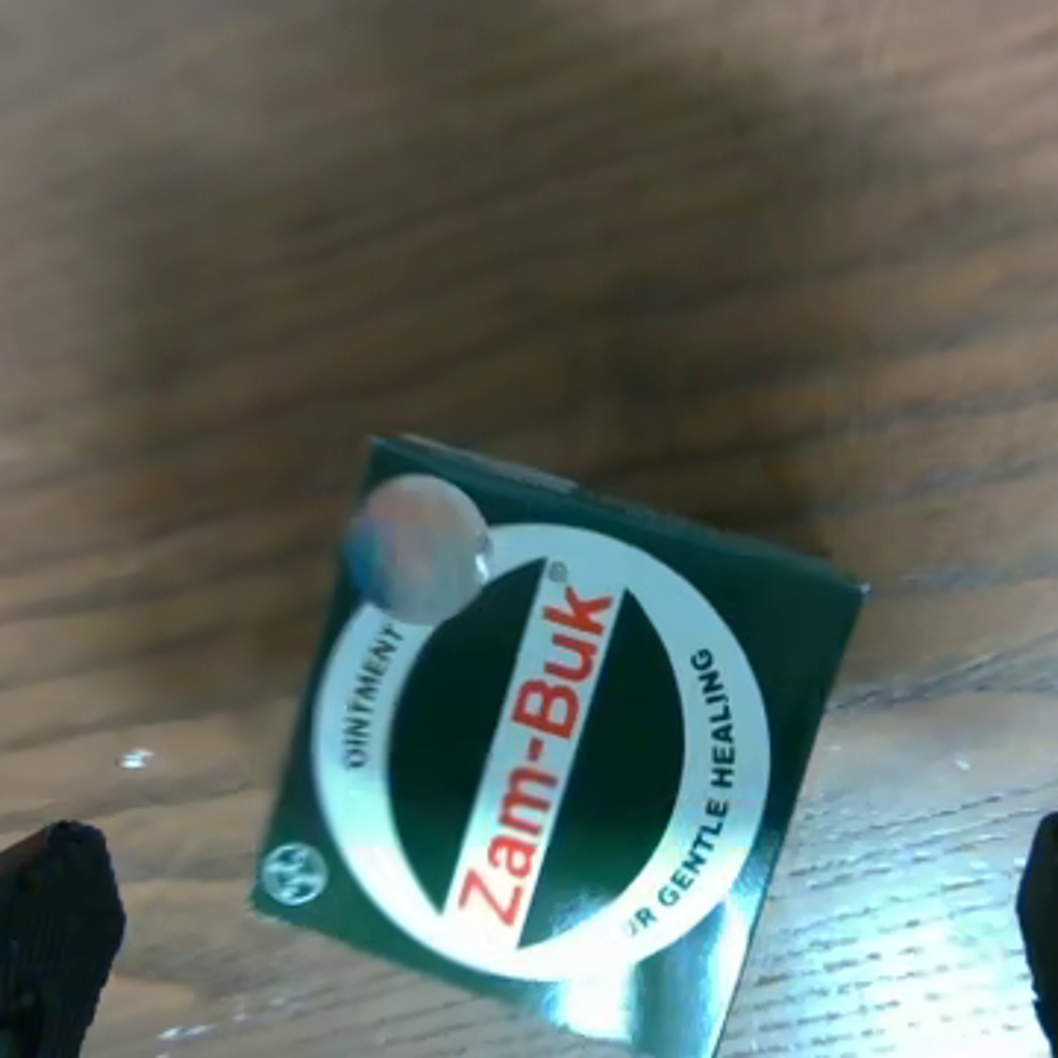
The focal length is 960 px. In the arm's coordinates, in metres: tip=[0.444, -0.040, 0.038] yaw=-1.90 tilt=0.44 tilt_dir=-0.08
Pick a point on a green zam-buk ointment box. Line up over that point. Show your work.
Green zam-buk ointment box: pixel (553, 771)
Going straight down, the gripper lands at: (557, 807)
Offset right in the image: about -0.001 m
Offset up in the image: about 0.005 m
Image right, in the arm's axes = (cos(yaw), sin(yaw)) = (cos(-1.90), sin(-1.90)) = (-0.323, -0.946)
Image up, in the arm's axes = (-sin(yaw), cos(yaw)) = (0.946, -0.323)
Move = offset right * image right + offset up * image up = -0.001 * (-0.323, -0.946) + 0.005 * (0.946, -0.323) = (0.005, -0.001) m
Goal = tip + move = (0.444, -0.040) + (0.005, -0.001) = (0.449, -0.041) m
Length of the move = sqrt(0.005^2 + (-0.001)^2) = 0.005 m
Lined up before the move (within 0.02 m)? 0.005 < 0.02, so yes
